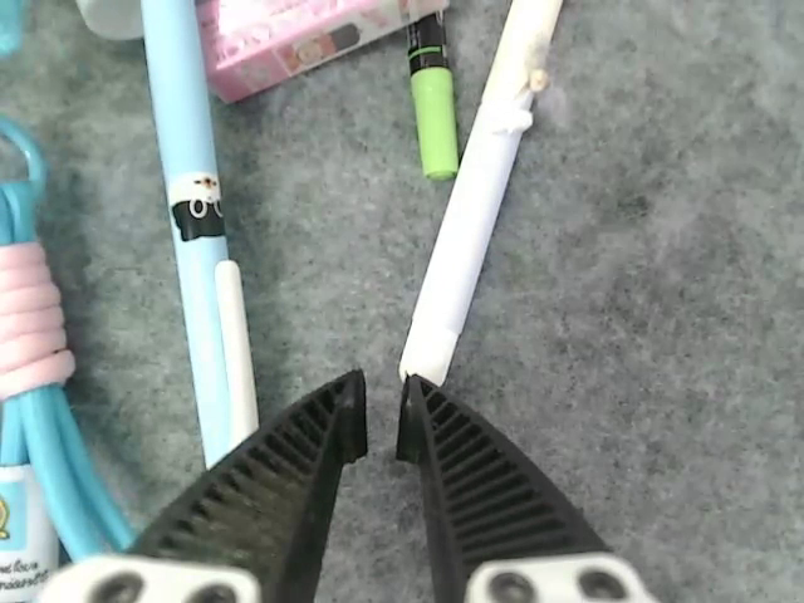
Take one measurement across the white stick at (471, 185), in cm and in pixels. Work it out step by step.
True span: about 1.2 cm
Endpoints: (455, 180), (502, 196)
Span in the image = sqrt((502 - 455)^2 + (196 - 180)^2) = 50 px
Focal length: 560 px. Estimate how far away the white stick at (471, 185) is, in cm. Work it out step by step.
Depth = focal length * true span / span in the image = 560 * 1.2 / 50 = 13.4 cm
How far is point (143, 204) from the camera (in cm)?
13.4
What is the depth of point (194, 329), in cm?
12.0
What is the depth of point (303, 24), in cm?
12.5
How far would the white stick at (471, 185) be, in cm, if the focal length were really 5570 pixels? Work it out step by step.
Depth = focal length * true span / span in the image = 5570 * 1.2 / 50 = 133.7 cm
